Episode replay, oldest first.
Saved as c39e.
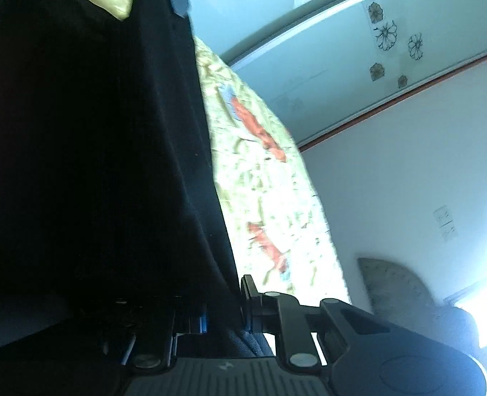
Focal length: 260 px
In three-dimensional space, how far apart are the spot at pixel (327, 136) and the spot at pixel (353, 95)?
341 mm.
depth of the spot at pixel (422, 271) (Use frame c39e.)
1069 mm.
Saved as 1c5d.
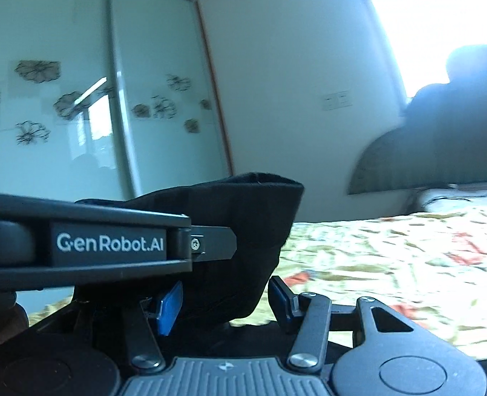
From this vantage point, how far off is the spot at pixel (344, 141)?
1395 mm.
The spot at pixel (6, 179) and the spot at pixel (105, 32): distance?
856 mm.
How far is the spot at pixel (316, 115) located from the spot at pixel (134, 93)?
987 mm.
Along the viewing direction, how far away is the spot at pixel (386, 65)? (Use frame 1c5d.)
1206 mm.
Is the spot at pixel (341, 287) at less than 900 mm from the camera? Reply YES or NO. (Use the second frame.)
YES.
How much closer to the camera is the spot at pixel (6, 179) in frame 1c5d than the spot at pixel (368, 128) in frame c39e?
745 mm.
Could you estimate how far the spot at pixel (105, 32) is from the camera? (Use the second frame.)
1026 mm.
